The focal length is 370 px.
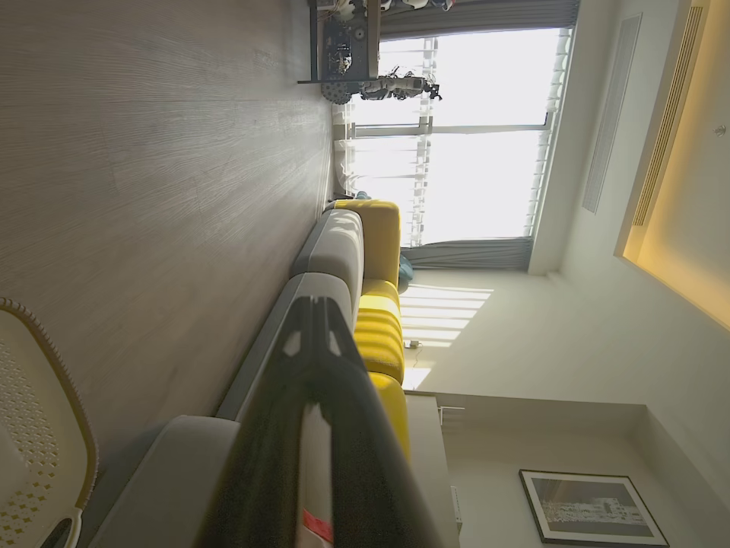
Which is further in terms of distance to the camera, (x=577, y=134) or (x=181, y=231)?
(x=577, y=134)

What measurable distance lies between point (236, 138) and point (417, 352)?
7.041ft

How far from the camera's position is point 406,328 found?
10.477 feet

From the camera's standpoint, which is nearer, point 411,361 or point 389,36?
point 411,361

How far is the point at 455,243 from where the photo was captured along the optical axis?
168.84 inches

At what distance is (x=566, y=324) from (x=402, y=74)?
2657mm

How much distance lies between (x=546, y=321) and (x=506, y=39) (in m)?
2.62

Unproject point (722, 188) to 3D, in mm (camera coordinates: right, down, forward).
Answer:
(2426, -583, 2659)

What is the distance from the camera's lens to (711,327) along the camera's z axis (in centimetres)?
250.1

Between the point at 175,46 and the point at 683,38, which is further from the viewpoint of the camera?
the point at 683,38

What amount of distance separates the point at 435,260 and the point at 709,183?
2.34 metres

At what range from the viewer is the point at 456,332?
3.19m

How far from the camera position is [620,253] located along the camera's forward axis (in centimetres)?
347.8

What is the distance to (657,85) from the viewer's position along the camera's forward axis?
300.8cm

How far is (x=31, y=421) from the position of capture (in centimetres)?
38.2

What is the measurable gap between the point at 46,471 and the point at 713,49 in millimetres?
3992

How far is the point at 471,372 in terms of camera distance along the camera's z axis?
274.2 centimetres

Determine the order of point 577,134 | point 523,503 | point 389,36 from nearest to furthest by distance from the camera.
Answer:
point 523,503, point 389,36, point 577,134

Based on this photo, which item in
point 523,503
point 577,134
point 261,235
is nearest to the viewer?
point 261,235

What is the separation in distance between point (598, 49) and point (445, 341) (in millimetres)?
3049

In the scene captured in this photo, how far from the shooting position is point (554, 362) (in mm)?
2924

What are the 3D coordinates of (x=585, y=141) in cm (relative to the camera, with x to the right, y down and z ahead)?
(218.3, -132.7, 385.9)

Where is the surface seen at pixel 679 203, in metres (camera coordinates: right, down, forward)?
(2.426, -0.546, 3.037)
